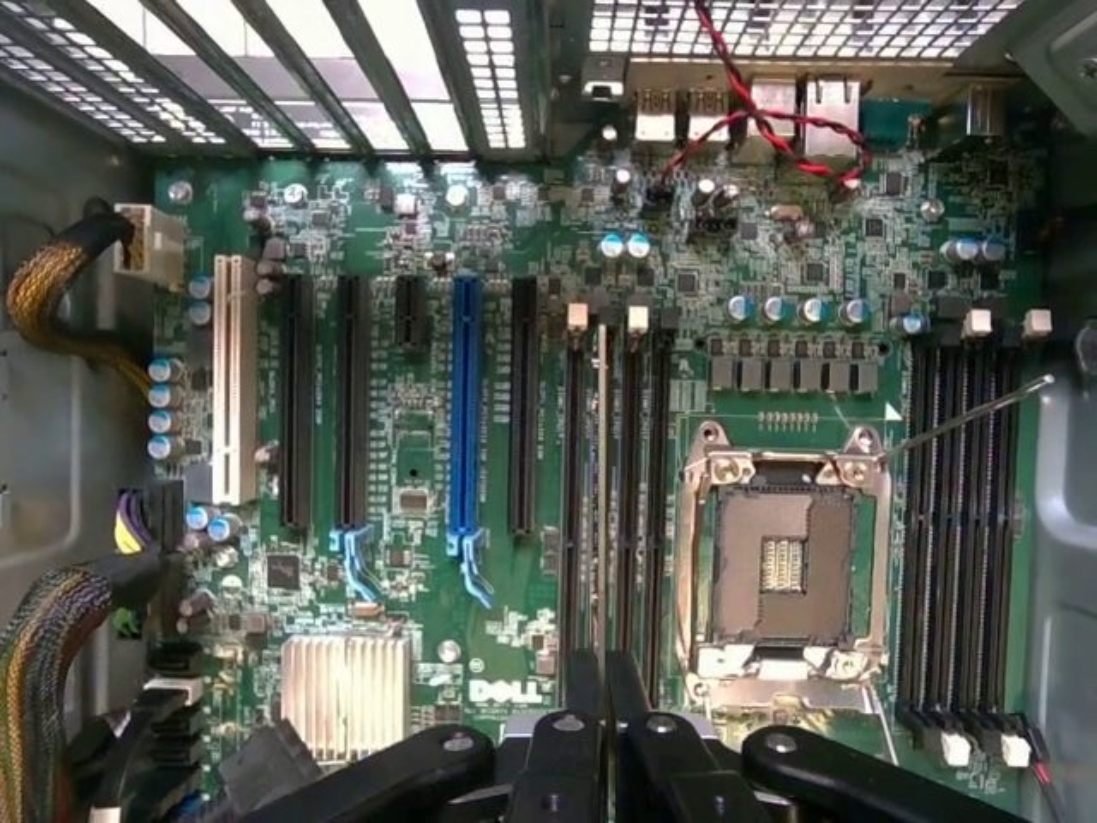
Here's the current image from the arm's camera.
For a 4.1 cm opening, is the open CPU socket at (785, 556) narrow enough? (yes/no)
no

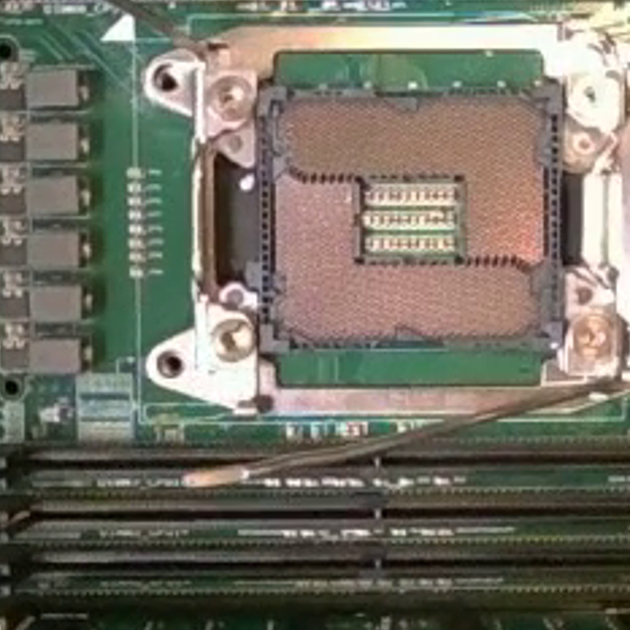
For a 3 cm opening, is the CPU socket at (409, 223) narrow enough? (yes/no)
no

